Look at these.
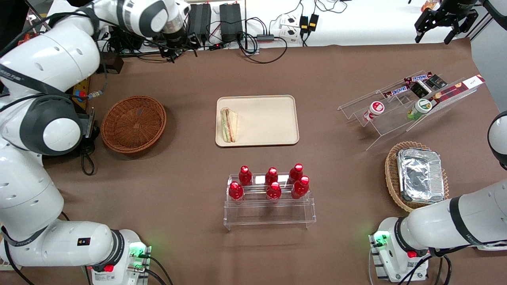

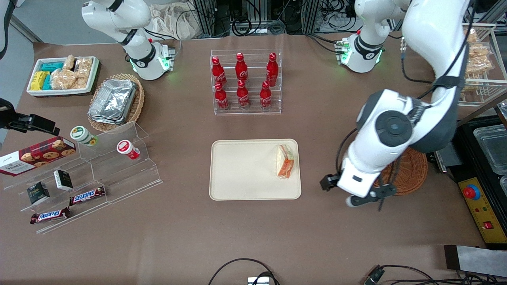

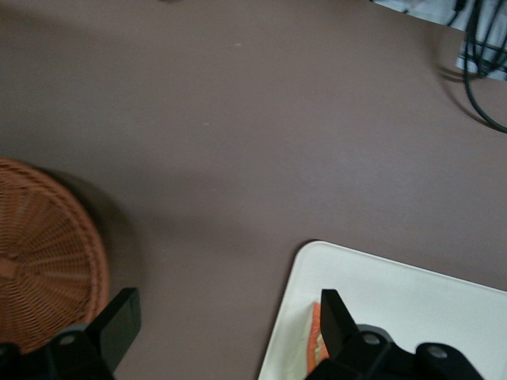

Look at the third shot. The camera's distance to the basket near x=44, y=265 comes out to 406mm.
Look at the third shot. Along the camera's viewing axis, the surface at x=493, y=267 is 444mm out.
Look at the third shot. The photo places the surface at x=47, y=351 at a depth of 99mm.
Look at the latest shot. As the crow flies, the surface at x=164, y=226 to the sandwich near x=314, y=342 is 248mm.
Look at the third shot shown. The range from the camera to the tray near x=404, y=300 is 442mm.
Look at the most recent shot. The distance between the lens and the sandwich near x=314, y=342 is 385mm.
